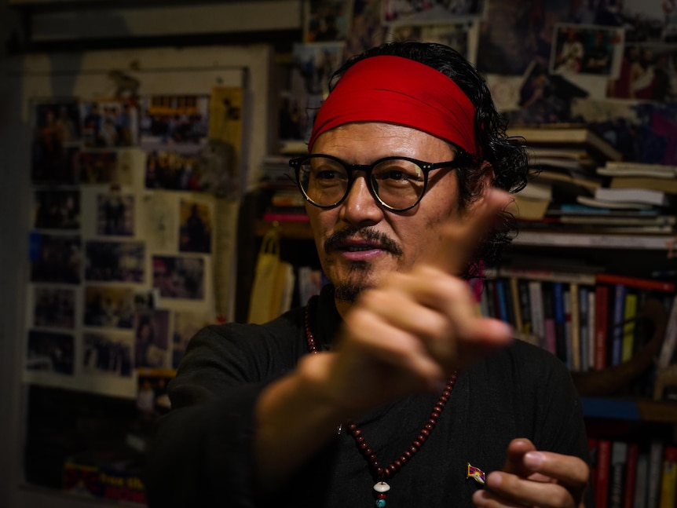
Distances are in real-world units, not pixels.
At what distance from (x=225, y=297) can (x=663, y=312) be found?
1404 mm

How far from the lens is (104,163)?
2256 millimetres

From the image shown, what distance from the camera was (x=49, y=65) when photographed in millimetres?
2291

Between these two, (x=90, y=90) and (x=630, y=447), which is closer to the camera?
(x=630, y=447)

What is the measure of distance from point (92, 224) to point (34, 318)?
497mm

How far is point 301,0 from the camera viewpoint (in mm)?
2049

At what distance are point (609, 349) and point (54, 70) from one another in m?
2.22

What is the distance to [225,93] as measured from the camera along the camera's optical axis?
2.06 m

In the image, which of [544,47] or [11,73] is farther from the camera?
[11,73]

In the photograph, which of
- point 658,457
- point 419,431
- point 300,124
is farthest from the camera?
point 300,124

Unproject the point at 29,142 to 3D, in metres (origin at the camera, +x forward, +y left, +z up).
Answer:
(2.36, 1.25, 0.45)

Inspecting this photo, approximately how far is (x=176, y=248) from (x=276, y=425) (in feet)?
5.85

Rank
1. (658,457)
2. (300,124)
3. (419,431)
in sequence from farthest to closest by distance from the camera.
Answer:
(300,124)
(658,457)
(419,431)

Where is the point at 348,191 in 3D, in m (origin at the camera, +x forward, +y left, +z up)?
(0.88, -0.01, 0.09)

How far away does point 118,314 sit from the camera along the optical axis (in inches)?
89.9

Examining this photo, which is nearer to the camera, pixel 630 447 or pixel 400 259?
pixel 400 259

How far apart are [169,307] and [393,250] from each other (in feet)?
5.02

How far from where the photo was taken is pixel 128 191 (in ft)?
7.30

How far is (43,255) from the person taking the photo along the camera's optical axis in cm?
237

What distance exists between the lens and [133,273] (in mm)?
2246

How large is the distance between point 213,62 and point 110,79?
444 millimetres

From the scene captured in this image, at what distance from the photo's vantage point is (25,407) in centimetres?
243

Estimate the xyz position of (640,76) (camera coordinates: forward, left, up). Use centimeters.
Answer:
(178, -93, 54)
